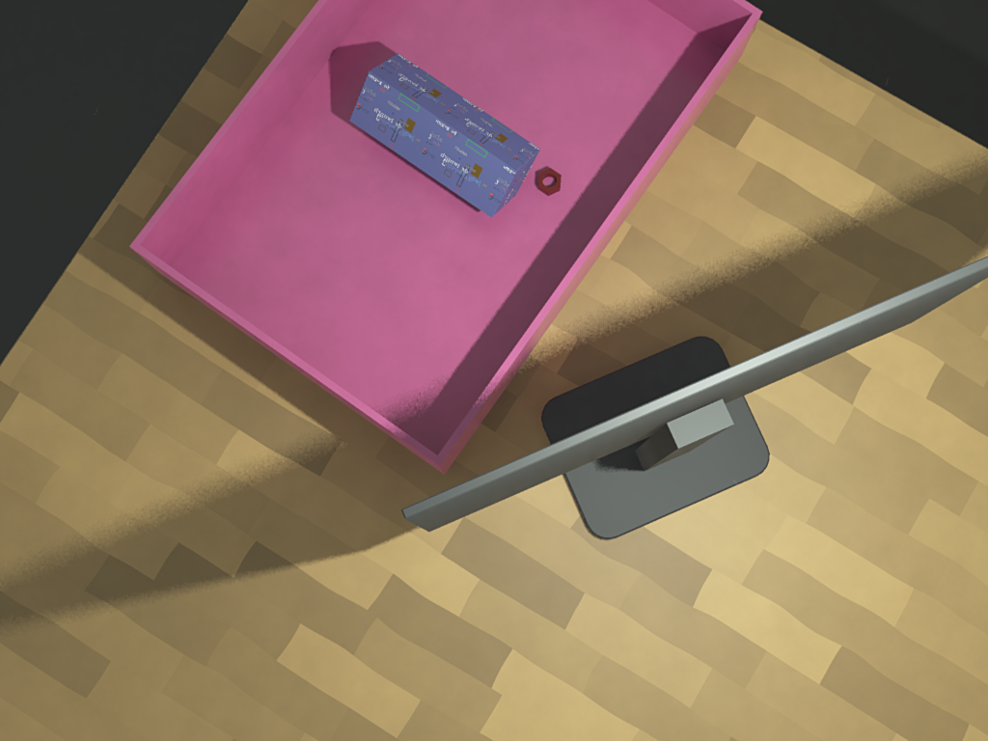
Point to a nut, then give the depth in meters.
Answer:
(552, 175), 1.458 meters

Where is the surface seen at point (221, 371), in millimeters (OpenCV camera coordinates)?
(-308, 2, 1436)

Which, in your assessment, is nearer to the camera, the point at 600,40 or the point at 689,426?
the point at 689,426

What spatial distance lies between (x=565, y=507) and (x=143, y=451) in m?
0.476

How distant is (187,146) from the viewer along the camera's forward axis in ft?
4.848

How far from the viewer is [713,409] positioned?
114.6 centimetres

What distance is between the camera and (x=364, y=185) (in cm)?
146.6

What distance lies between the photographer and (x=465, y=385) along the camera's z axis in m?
1.430

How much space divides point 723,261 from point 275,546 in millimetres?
598

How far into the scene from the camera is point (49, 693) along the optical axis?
1.383 metres

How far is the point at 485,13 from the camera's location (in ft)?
4.915

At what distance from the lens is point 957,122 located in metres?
2.244

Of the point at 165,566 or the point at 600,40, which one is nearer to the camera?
the point at 165,566

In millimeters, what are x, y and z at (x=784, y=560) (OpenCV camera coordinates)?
(320, 209, 1402)

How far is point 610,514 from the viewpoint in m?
1.400

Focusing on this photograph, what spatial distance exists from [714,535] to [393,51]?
26.31 inches

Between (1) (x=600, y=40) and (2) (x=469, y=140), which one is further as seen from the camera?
(1) (x=600, y=40)

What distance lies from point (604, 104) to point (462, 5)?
0.206 meters
